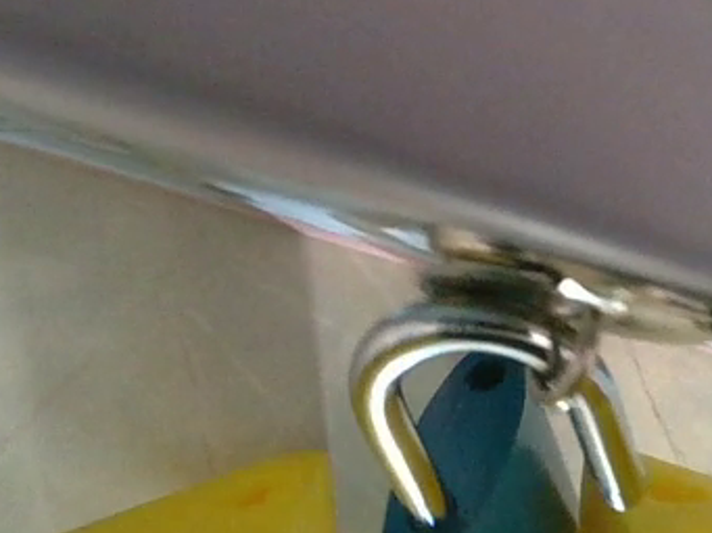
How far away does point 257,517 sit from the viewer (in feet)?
0.259

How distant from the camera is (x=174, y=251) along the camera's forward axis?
0.322 feet

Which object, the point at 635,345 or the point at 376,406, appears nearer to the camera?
the point at 376,406

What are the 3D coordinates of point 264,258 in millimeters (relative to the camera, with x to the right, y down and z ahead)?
(-11, -1, 100)

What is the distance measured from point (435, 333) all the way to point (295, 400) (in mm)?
34

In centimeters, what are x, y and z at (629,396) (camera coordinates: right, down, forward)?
(3.6, 1.7, 10.6)

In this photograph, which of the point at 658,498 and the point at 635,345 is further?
the point at 635,345

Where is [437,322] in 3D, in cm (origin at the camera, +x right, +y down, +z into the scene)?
(0.7, 0.5, 7.1)

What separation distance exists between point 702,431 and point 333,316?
0.171 feet

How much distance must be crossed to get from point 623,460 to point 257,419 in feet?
0.138

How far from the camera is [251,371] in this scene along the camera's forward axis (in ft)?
0.326

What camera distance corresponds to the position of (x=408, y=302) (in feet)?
0.335

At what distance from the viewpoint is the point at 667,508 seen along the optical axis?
0.245ft

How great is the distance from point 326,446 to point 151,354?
0.023 metres

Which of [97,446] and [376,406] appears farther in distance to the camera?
[97,446]

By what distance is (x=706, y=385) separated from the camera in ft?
0.354

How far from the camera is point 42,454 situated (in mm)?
96

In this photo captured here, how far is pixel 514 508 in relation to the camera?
0.266 feet

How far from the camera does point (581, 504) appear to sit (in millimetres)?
92
